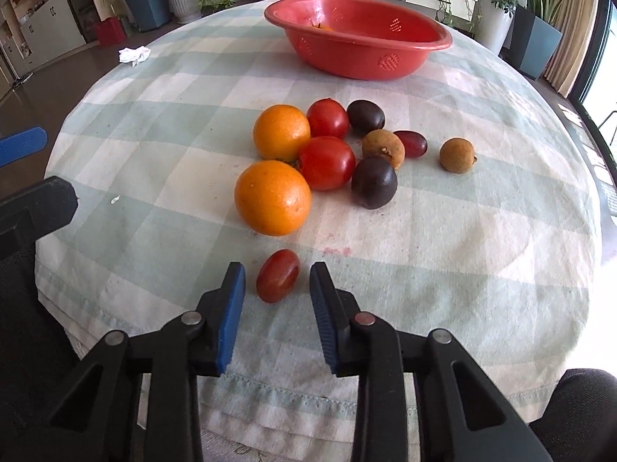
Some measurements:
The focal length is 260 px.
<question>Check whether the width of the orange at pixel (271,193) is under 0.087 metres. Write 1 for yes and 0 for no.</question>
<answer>1</answer>
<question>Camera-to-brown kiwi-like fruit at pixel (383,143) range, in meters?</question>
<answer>0.144 metres.</answer>
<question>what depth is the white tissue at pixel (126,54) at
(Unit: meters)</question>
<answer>0.284 metres.</answer>
